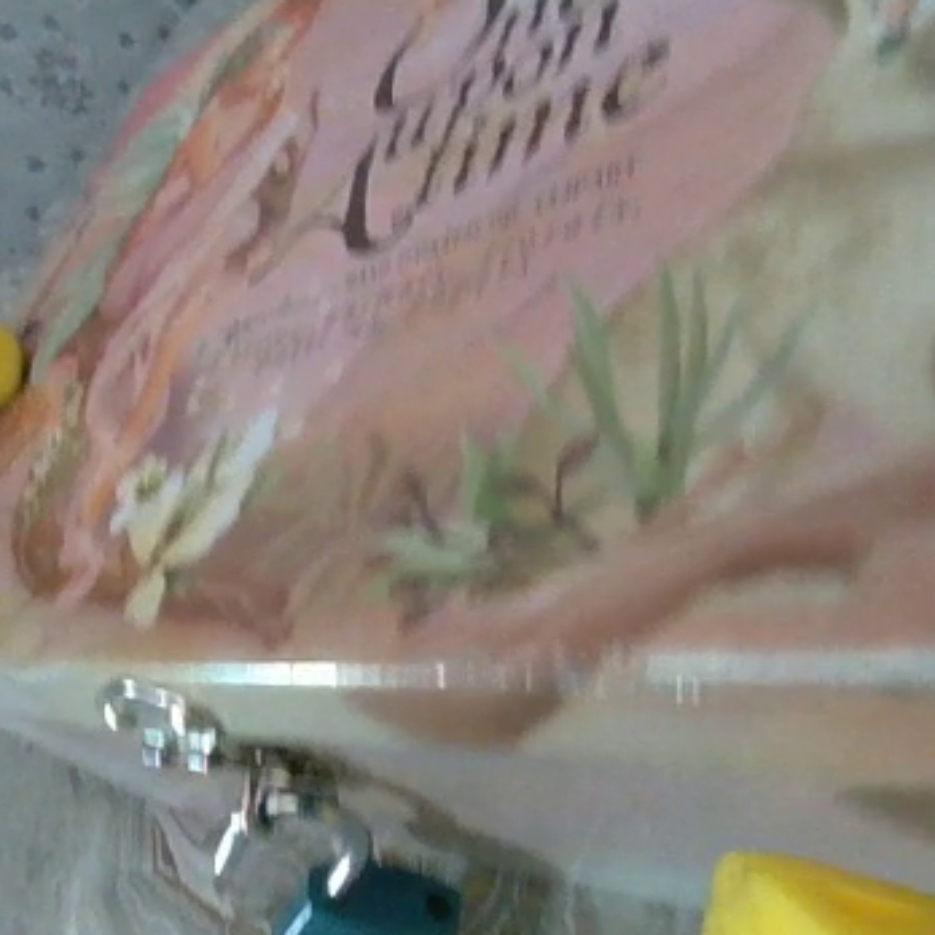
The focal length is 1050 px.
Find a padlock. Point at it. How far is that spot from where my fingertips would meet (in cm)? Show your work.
Where the fingertips would meet: at (332, 911), depth: about 9.3 cm
Padlock: at (374, 930), depth: about 16.0 cm
Ahead = object depth - fingertip depth = 16.0 - 9.3 = 6.7 cm
Right of the fingertips: about 0.7 cm
Down from the fingertips: about 2.8 cm
Straight-line distance = sqrt(ahead^2 + right^2 + down^2) = sqrt(6.7^2 + 0.7^2 + 2.8^2) = 7.3 cm
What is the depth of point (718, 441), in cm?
8.3
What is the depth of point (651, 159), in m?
0.108
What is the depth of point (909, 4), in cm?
9.3
